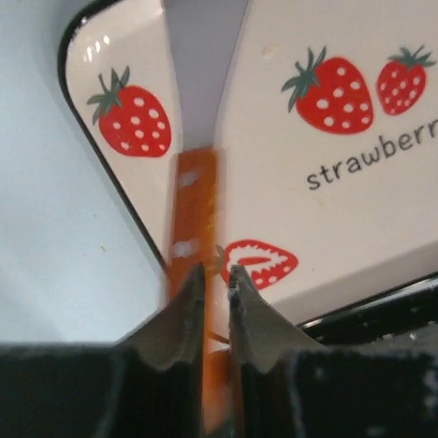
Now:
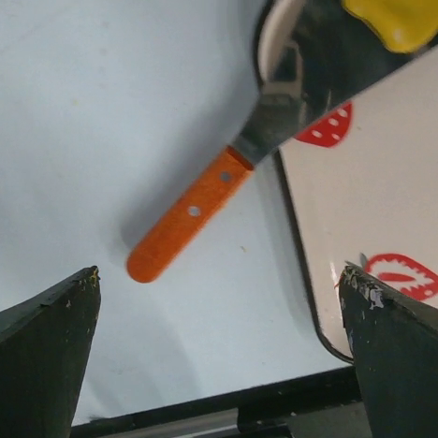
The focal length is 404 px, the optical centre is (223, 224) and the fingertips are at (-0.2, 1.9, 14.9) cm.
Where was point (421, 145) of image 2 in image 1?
[239, 138]
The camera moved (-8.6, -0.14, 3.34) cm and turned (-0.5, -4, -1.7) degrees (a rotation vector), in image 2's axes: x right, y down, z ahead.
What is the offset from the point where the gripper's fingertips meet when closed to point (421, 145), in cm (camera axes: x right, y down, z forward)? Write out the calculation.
In image 1: (239, 138)
Lens distortion: small
Corrected for the turn = (239, 138) rotated by (0.5, 4, 1.7) degrees = (270, 135)
Shift in x = 270 − 421 = -151 px
Pixels from centre = 270 − 223 = 47 px
Depth = (focal length × move right − pixels from centre × move ahead) / shift = (404 × (-8.6) − 47 × 3.34) / (-151) = (-3474.4 − 156.98) / (-151) = -3631.38 / (-151) = 24.0 cm
Right of the camera = (x − centre x) × depth / focal length = (421 − 223) × 24.0 / 404 = 11.8 cm
Down from the camera = (y − centre y) × depth / focal length = (145 − 224) × 24.0 / 404 = -4.7 cm
From the fingertips = (right, down, depth) − fingertips = (11.8, -4.7, 24.0) − (-0.2, 1.9, 14.9) = (12.0, -6.6, 9.1) cm
Is that point where the fingertips would close? no
